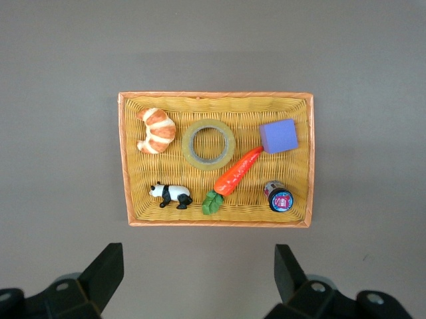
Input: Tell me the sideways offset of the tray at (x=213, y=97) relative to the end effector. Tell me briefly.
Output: Just about 0.6cm to the right.
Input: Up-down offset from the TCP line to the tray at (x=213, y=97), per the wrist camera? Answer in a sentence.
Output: Go 16.1cm up.
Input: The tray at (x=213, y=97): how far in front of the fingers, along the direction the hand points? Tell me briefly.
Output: 37.1cm in the pointing direction.
